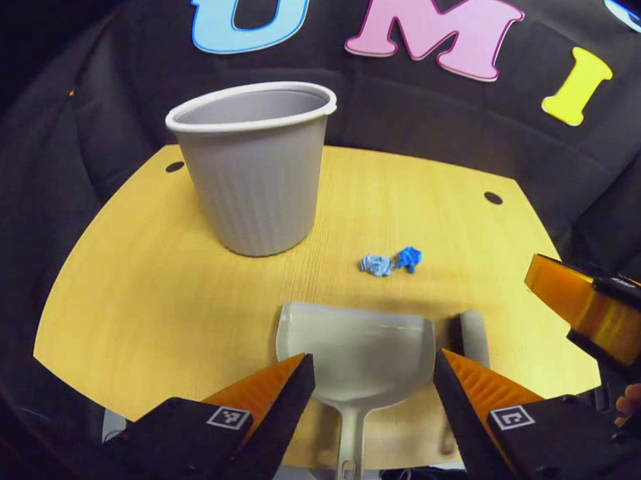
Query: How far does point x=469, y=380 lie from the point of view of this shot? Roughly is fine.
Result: 0.09 meters
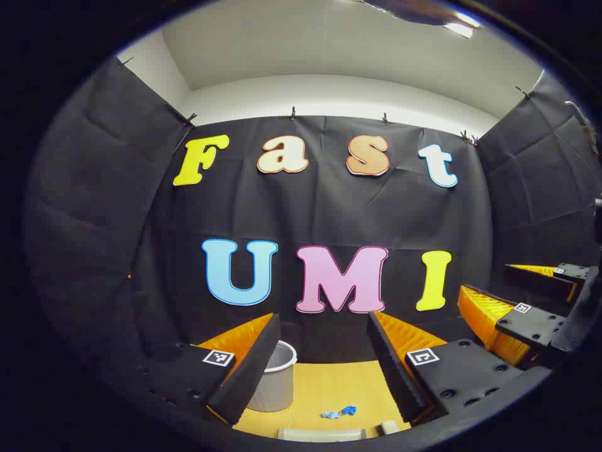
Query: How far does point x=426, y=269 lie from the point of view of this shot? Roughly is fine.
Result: 0.50 meters
